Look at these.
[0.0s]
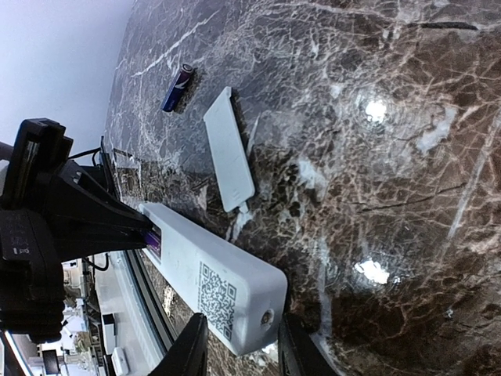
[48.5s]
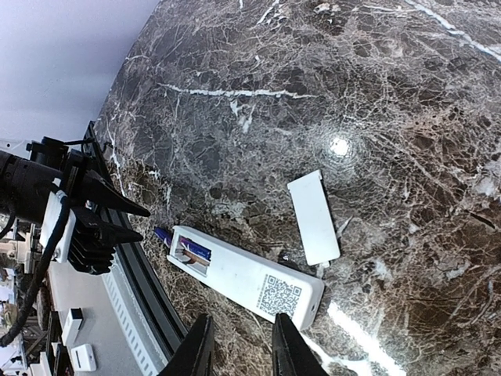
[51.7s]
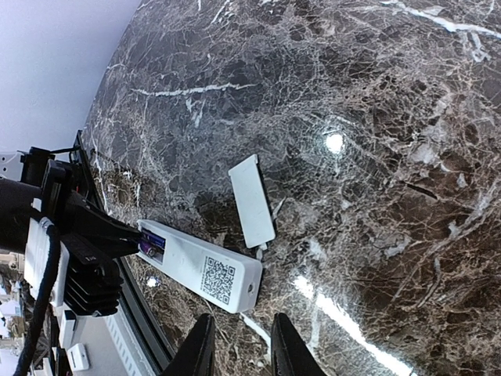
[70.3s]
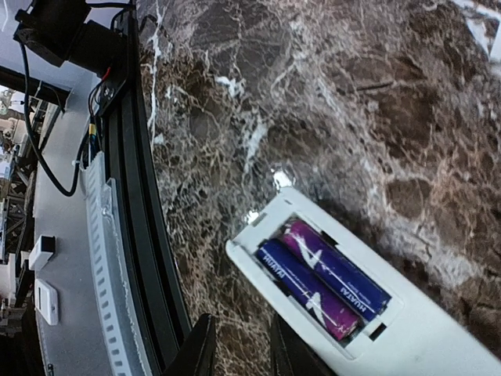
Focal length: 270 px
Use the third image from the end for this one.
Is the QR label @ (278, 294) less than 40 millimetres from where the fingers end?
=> No.
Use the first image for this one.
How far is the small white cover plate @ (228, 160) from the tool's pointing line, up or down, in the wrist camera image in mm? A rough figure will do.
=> Up: 43 millimetres.
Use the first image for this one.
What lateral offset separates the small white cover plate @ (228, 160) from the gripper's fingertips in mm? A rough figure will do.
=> Left: 7 millimetres.
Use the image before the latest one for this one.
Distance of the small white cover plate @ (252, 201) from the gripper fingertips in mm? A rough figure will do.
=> 98 millimetres.
